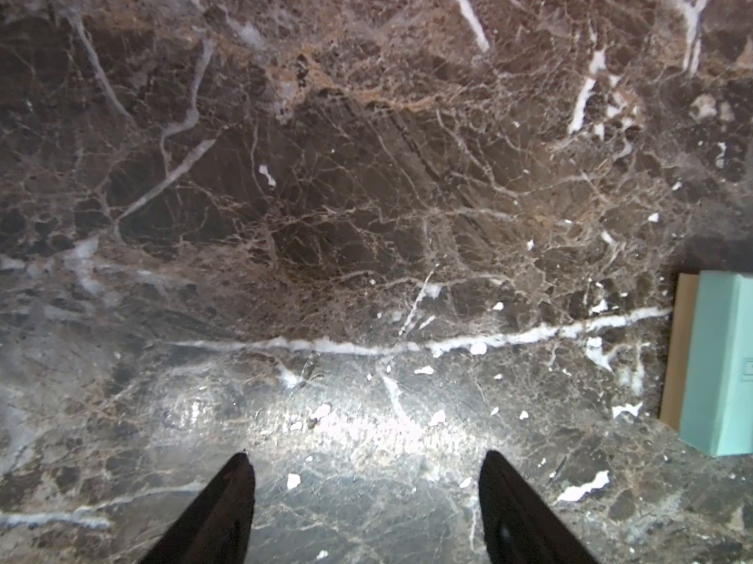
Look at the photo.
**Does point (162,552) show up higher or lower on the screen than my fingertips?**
lower

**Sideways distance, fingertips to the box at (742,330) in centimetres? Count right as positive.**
16.9

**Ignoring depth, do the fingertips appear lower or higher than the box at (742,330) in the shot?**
lower

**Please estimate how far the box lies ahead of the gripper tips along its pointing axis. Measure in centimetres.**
6.7

